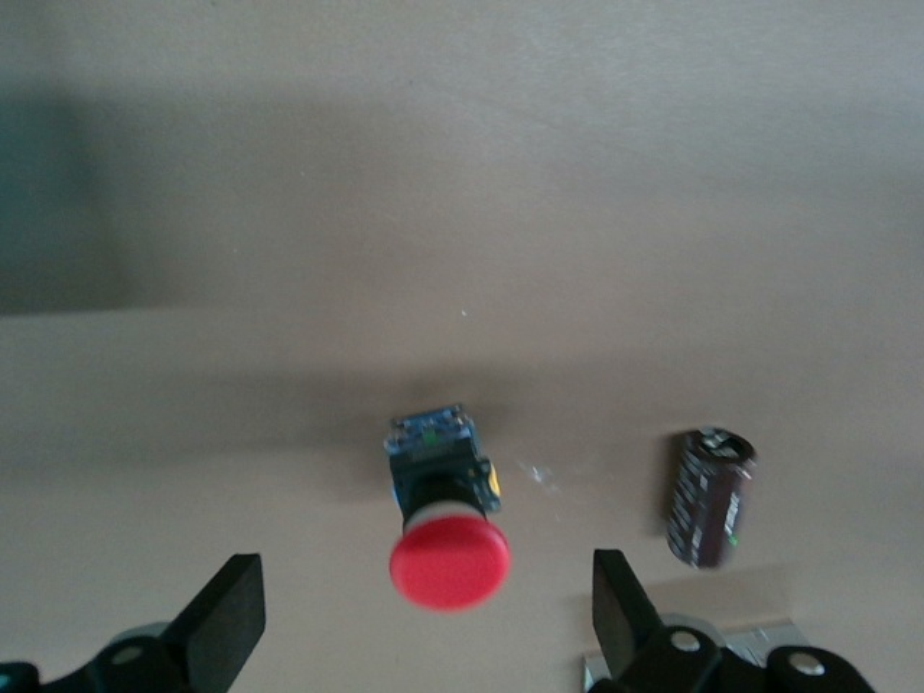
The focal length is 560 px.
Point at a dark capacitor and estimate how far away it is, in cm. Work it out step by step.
Pixel: (716, 458)
Edge pixels: (697, 567), (724, 429)
Apparent size = √((724 − 697)² + (567 − 429)²) = 141 px
True size ≈ 6.6 cm
Distance = focal length × true size ÷ apparent size = 560 × 6.6 ÷ 141 = 26.2 cm
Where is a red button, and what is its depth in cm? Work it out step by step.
Pixel: (451, 562)
Edge pixels: (390, 564), (510, 564)
Apparent size = 510 − 390 = 120 px
True size ≈ 3.8 cm
Distance = focal length × true size ÷ apparent size = 560 × 3.8 ÷ 120 = 17.7 cm
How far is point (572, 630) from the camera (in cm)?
30.7
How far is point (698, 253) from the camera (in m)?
0.22
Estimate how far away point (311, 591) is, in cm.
27.0
